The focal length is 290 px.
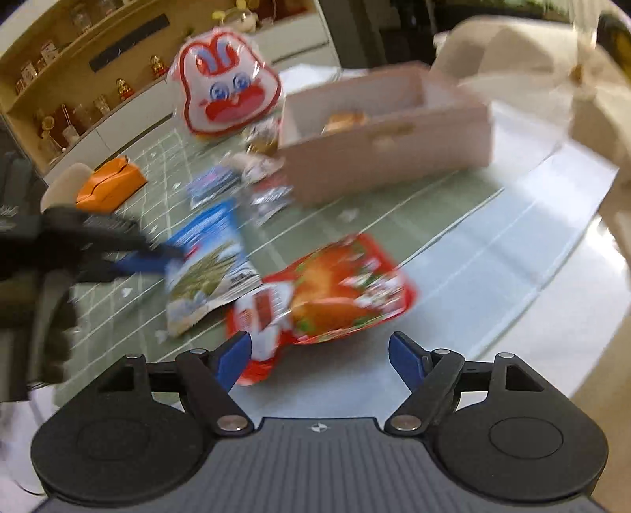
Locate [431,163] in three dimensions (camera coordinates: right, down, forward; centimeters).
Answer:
(10.4, -9.5, 24.6)

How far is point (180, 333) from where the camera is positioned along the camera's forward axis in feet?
0.739

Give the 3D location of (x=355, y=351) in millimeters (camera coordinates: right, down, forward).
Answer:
(23, 53, 177)

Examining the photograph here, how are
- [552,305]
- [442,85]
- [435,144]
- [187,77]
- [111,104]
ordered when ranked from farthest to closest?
[111,104] > [187,77] > [442,85] > [435,144] > [552,305]

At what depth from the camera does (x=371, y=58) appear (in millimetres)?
2499

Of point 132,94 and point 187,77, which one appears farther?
point 132,94

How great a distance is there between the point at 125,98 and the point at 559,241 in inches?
69.46

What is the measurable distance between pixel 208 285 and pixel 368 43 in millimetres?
3257

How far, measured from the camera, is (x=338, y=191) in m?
0.265

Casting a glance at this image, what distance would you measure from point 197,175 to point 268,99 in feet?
0.699

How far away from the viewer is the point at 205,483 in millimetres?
37

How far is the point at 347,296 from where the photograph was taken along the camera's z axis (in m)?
0.146

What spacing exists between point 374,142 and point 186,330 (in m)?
0.224

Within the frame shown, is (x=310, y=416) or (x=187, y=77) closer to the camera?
(x=310, y=416)

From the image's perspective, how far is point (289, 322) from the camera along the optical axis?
147 mm

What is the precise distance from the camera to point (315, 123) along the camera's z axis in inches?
15.00

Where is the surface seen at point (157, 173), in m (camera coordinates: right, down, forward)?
(-0.332, -0.191, 0.518)

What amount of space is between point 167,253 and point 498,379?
25.9cm

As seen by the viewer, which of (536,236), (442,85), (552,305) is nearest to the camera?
(552,305)

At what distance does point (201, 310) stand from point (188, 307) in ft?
0.047

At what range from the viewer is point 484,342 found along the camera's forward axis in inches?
6.00

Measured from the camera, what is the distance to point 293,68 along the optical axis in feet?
2.192

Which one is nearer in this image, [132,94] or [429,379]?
[429,379]
